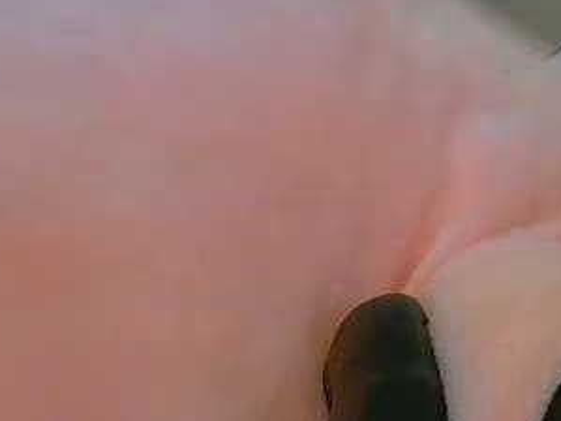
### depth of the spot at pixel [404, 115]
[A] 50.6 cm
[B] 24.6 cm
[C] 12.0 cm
C

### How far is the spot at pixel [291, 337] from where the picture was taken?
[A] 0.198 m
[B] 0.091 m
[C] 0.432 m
B

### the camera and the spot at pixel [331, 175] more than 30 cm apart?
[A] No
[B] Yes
A

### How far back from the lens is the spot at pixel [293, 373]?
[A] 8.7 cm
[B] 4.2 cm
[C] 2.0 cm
A

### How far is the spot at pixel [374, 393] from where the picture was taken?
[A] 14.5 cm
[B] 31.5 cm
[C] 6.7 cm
C

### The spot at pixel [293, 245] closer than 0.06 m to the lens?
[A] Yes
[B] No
B

